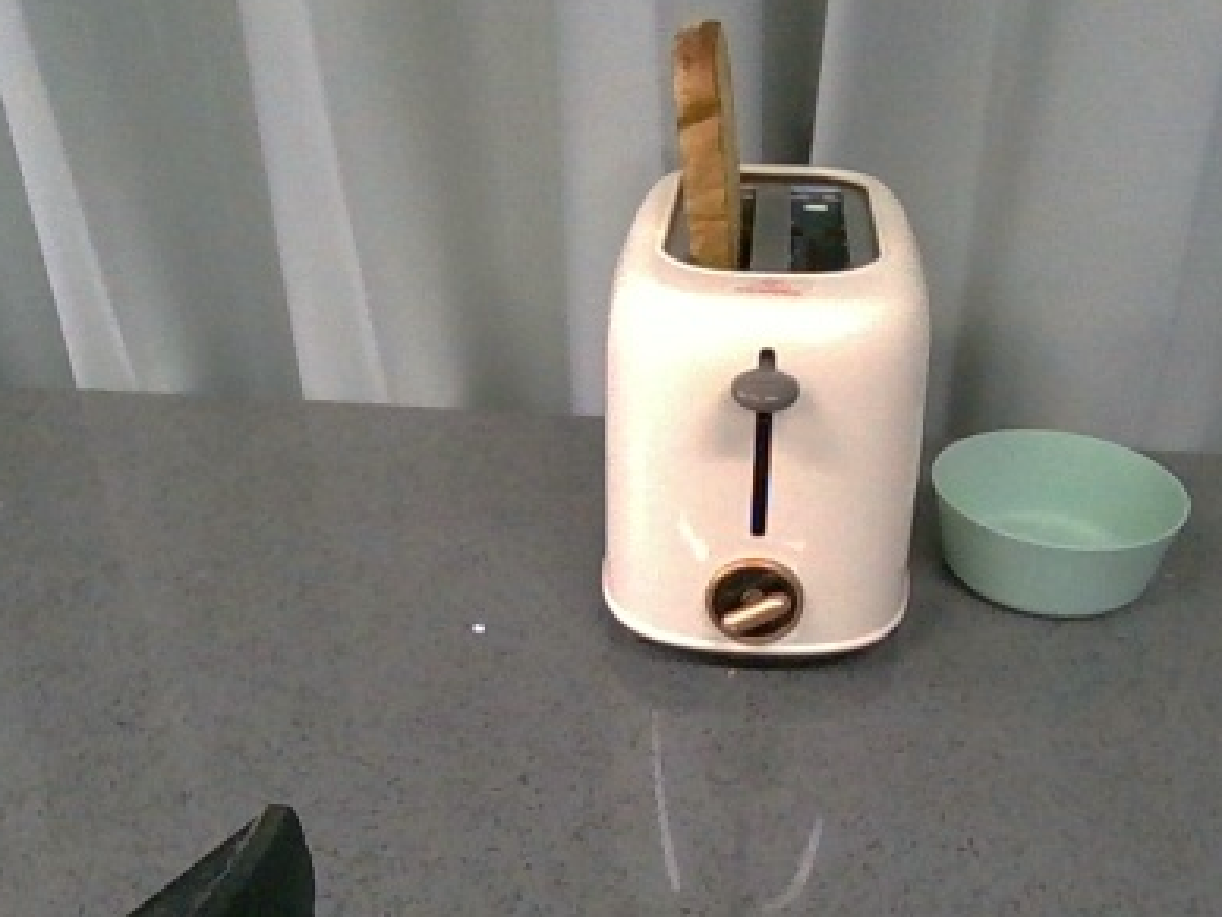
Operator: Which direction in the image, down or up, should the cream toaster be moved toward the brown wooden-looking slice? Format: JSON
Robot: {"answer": "up"}
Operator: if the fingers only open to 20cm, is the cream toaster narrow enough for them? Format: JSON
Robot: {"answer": true}
